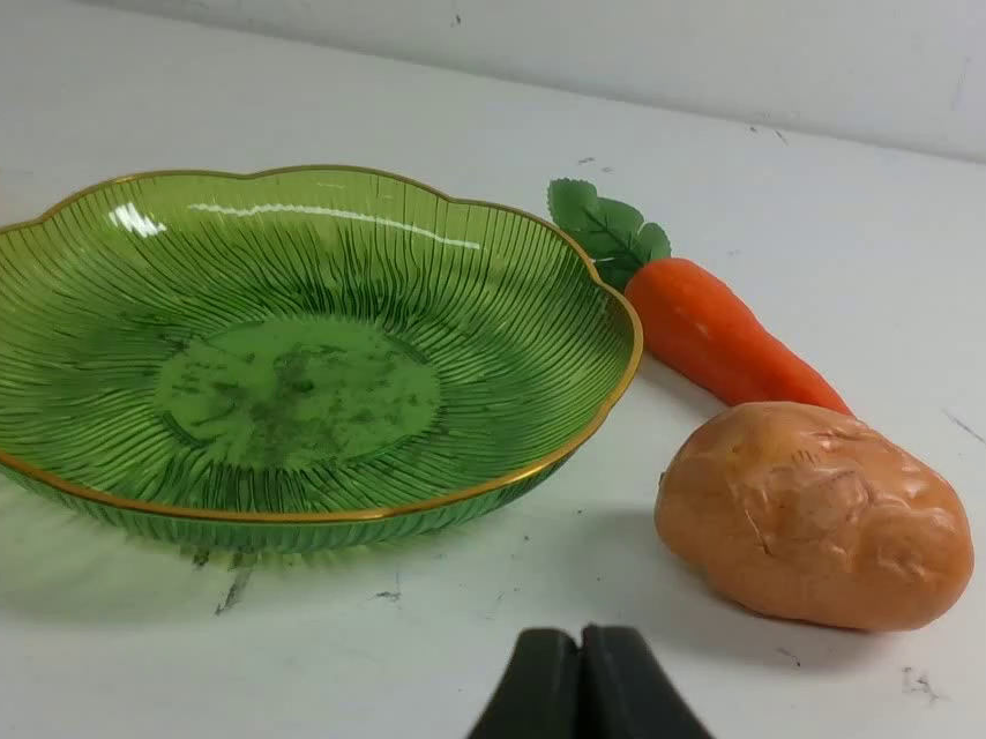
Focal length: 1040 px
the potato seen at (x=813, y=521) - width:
6.3 cm
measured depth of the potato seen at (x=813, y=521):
29.9 cm
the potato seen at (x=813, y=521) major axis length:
9.2 cm
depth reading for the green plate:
42.0 cm
